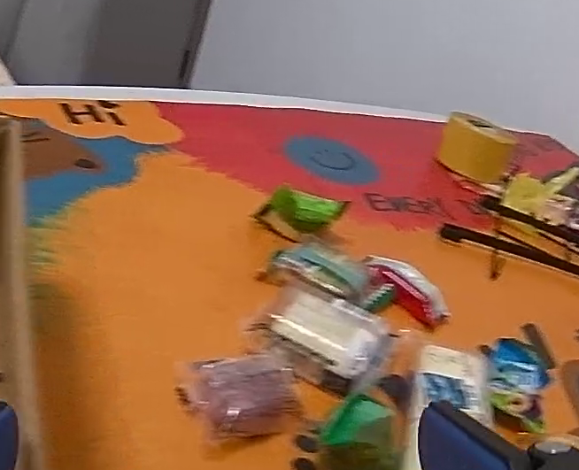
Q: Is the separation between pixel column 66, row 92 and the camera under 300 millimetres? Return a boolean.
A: false
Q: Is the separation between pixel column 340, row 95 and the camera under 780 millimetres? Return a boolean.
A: false
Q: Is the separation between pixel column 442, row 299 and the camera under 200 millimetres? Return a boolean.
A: false
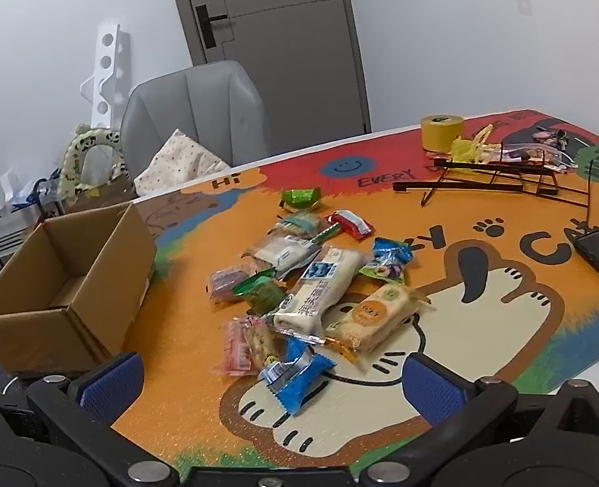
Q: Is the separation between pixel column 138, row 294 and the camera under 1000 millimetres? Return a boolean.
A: true
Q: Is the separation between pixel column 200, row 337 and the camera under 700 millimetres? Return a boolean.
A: true
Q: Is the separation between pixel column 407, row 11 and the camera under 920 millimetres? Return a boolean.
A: false
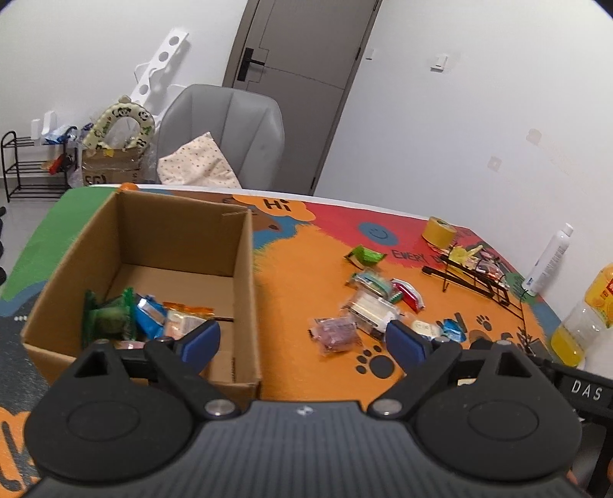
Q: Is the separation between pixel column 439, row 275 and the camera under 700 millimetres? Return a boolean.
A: true
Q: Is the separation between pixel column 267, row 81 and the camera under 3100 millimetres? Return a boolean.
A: true
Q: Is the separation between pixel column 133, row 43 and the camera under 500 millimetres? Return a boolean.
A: false
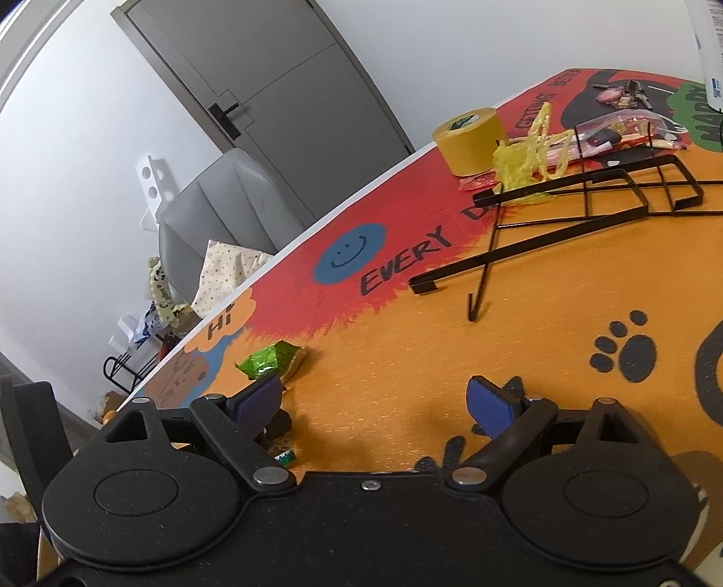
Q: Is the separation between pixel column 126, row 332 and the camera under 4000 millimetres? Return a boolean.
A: true
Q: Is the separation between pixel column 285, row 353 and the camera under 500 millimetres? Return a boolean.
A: true
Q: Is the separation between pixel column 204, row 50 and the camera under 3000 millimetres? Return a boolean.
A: true
